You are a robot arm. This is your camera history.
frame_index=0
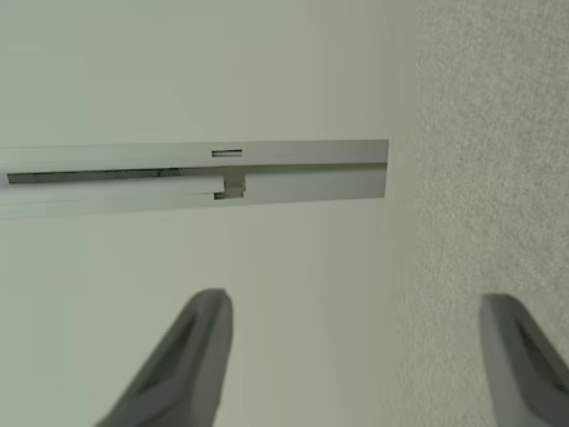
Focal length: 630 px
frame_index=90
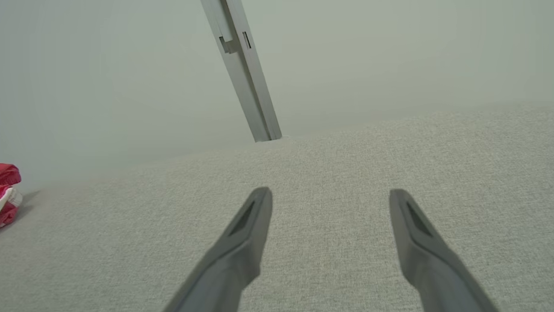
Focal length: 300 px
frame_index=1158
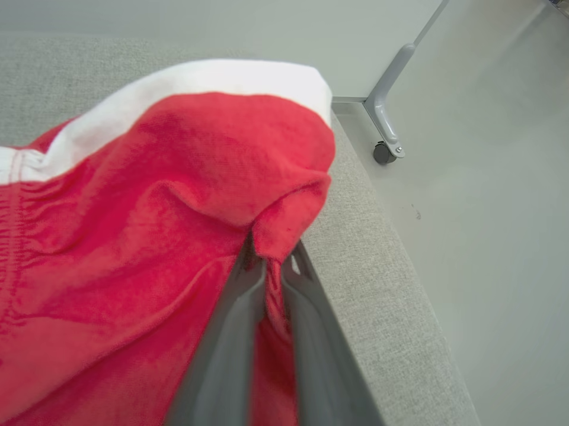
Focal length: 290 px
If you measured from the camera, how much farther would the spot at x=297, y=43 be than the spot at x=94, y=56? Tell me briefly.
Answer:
That's about 38.5 centimetres.
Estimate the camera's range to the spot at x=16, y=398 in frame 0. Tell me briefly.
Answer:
Approximately 88.9 centimetres.
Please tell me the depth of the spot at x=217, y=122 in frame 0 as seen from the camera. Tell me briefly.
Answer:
It's roughly 74.5 centimetres from the lens.
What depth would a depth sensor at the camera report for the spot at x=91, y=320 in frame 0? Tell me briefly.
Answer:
84.7 centimetres, roughly.
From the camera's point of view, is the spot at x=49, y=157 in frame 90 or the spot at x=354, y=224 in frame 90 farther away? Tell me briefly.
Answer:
That's the spot at x=49, y=157 in frame 90.
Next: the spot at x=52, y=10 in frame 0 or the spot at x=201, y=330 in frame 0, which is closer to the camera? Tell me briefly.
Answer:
The closer one is the spot at x=201, y=330 in frame 0.
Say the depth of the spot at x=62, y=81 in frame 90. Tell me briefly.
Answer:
About 81.3 centimetres from the camera.
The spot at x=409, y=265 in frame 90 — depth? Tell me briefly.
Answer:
It's about 7.8 centimetres away.
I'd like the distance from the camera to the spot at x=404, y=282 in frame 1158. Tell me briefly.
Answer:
Somewhere near 20.5 centimetres.
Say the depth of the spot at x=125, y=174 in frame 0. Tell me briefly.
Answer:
78.4 centimetres.
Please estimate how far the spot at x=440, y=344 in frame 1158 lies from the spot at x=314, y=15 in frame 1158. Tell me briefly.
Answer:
My estimate is 58.3 centimetres.
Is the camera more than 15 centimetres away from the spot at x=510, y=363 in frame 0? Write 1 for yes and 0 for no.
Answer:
0
